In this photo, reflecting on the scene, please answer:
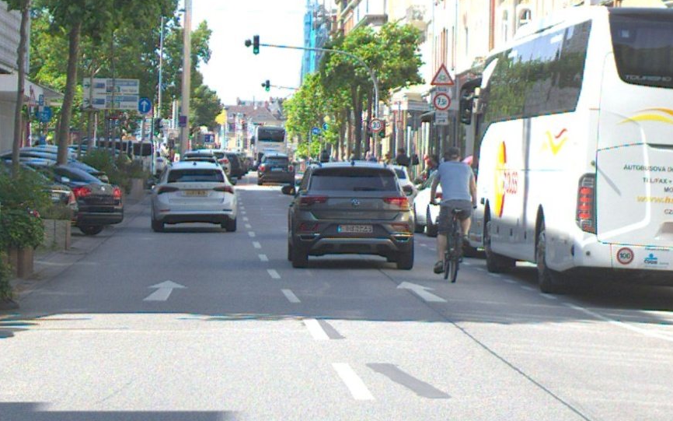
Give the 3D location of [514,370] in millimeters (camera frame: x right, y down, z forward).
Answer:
(1288, 1150, 19282)

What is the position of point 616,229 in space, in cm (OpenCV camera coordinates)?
(319, 22, 3049)

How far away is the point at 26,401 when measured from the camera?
17.0 meters

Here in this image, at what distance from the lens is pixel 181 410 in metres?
16.6

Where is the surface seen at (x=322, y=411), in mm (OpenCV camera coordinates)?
(-88, 1237, 16509)

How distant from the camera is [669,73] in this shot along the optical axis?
3051cm

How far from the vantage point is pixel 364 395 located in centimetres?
1771

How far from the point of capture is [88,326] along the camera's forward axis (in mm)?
24276

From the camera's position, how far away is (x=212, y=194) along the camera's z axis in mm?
55352

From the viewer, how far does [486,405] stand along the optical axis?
16714 millimetres

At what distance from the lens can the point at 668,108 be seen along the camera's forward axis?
30.4 m

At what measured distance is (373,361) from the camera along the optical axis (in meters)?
20.3
